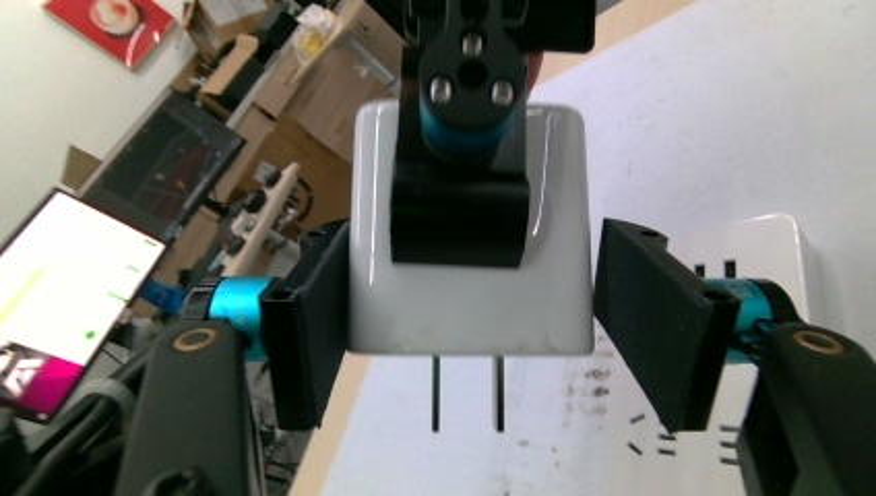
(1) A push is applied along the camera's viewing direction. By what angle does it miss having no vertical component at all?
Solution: Approx. 30°.
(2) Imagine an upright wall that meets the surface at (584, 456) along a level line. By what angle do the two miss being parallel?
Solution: Approx. 90°.
